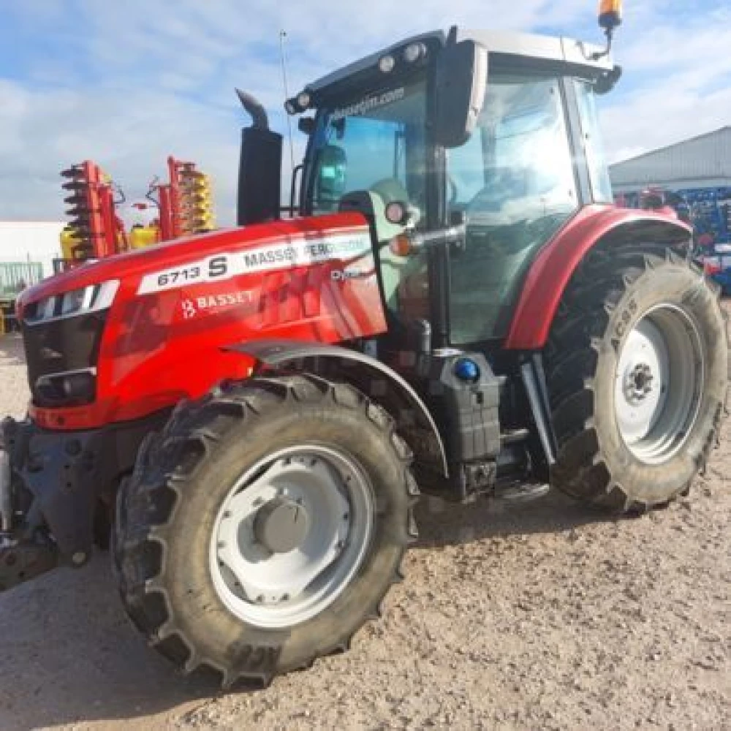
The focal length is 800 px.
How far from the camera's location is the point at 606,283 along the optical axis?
13.3 feet

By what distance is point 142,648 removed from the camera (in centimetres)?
326

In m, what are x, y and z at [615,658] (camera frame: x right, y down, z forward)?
(0.92, 1.08, 2.95)

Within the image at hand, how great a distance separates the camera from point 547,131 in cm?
410

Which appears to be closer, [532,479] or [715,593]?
[715,593]

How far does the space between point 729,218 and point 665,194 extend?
7.62m

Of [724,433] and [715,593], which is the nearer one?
[715,593]

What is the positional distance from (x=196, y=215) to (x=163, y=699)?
38.7 feet

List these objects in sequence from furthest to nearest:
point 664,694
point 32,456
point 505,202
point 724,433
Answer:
point 724,433 > point 505,202 > point 32,456 > point 664,694

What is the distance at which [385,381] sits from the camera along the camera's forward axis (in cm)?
345

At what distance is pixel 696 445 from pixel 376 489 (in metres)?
2.24

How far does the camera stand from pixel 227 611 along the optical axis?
286 cm

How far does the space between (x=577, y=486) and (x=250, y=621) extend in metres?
1.90

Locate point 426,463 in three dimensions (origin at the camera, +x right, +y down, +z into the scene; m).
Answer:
(0.28, 0.45, 3.63)

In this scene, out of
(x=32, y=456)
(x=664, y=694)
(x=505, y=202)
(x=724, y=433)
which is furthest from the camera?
(x=724, y=433)

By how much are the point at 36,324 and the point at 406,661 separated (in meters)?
2.00

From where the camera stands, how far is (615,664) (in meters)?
2.92

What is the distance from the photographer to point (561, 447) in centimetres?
394

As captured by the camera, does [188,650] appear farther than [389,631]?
No

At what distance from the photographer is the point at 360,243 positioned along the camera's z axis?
3686mm

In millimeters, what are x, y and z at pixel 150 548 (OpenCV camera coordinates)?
(-722, 615, 2686)

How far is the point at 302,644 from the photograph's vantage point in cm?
296

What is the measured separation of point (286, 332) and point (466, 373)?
85 centimetres
